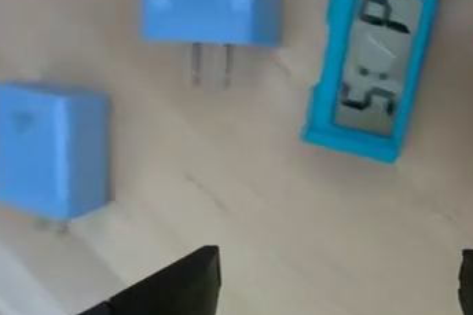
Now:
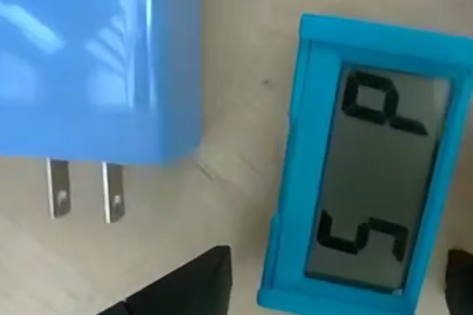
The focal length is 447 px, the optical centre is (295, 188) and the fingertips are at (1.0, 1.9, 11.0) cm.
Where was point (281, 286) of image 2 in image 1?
[317, 130]
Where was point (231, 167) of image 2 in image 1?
[300, 64]
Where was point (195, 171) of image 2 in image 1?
[276, 67]
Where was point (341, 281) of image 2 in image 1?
[355, 129]
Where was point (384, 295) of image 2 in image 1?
[380, 138]
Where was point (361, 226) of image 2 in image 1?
[367, 92]
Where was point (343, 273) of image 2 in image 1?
[356, 125]
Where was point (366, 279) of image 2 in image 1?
[370, 129]
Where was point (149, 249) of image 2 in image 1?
[243, 114]
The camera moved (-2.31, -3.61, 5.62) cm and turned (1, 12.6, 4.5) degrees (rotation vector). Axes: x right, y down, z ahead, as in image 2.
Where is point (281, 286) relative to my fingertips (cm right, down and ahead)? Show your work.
In image 1: (317, 130)
Lens distortion: small
Without the rotation = (317, 130) rotated by (-1, -12.6, -4.5) degrees = (214, 139)
Parallax in y = 139 - 286 = -147 px
Pixels from centre = 139 - 188 = -49 px
Depth = (focal length * move down - pixels from centre * move ahead) / parallax = (447 * (-3.61) - (-49) * 5.62) / (-147) = (-1613.67 - (-275.38)) / (-147) = -1338.29 / (-147) = 9.1 cm
Right of the camera = (x - centre x) * depth / focal length = (281 - 295) * 9.1 / 447 = -0.3 cm
Down from the camera = (y - centre y) * depth / focal length = (286 - 188) * 9.1 / 447 = 2.0 cm
From the fingertips = (right, down, depth) - fingertips = (-0.3, 2.0, 9.1) - (1.0, 1.9, 11.0) = (-1.3, 0.1, -1.9) cm
If I closed now, would that point be between the fingertips? yes
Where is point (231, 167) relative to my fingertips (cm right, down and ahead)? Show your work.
In image 1: (300, 64)
Lens distortion: small
Without the rotation = (300, 64) rotated by (-1, -12.6, -4.5) degrees = (191, 73)
Parallax in y = 73 - 167 = -94 px
Pixels from centre = 73 - 188 = -115 px
Depth = (focal length * move down - pixels from centre * move ahead) / parallax = (447 * (-3.61) - (-115) * 5.62) / (-94) = (-1613.67 - (-646.3)) / (-94) = -967.37 / (-94) = 10.3 cm
Right of the camera = (x - centre x) * depth / focal length = (231 - 295) * 10.3 / 447 = -1.5 cm
Down from the camera = (y - centre y) * depth / focal length = (167 - 188) * 10.3 / 447 = -0.5 cm
From the fingertips = (right, down, depth) - fingertips = (-1.5, -0.5, 10.3) - (1.0, 1.9, 11.0) = (-2.5, -2.4, -0.7) cm
If I closed now, would that point be between the fingertips? no
